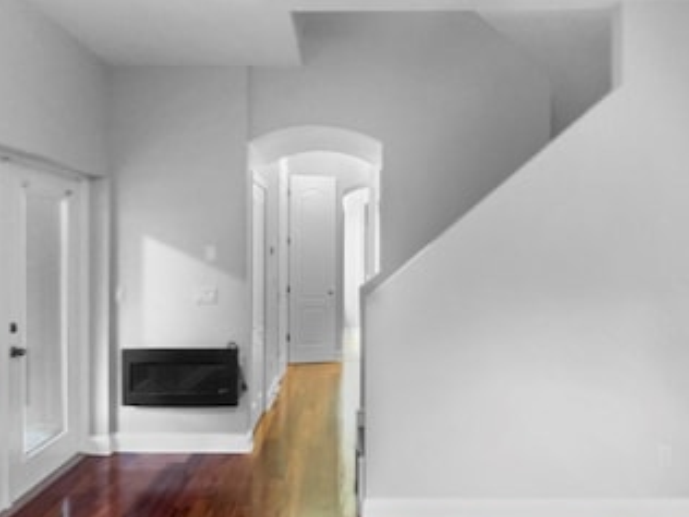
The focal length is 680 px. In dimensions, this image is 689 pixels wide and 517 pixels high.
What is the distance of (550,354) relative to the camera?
3.74 m

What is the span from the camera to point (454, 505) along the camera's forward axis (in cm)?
372

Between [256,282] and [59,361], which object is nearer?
[59,361]

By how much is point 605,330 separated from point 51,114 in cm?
337

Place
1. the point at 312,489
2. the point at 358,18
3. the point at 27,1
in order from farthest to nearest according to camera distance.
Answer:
the point at 358,18 > the point at 312,489 > the point at 27,1

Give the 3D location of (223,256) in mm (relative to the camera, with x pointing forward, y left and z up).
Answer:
(5023, 906, 15)

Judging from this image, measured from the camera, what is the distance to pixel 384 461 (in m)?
3.73

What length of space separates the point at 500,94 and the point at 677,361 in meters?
2.35

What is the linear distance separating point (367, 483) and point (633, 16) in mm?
2935

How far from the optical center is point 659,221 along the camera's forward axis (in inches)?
148

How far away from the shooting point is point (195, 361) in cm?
491

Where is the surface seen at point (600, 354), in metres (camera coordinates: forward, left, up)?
(3.74, -1.39, -0.52)

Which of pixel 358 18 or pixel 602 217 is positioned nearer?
pixel 602 217

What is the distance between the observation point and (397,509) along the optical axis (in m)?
3.71

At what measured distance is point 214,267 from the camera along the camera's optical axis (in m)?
5.03

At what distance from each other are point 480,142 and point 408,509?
273 centimetres

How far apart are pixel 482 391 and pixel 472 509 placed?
641mm

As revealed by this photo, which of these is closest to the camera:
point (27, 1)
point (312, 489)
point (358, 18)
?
point (27, 1)

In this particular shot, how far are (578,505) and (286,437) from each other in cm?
241

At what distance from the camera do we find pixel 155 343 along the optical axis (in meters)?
5.02

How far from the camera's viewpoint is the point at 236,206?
197 inches

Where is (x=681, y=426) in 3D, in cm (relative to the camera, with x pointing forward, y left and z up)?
(375, -182, -91)
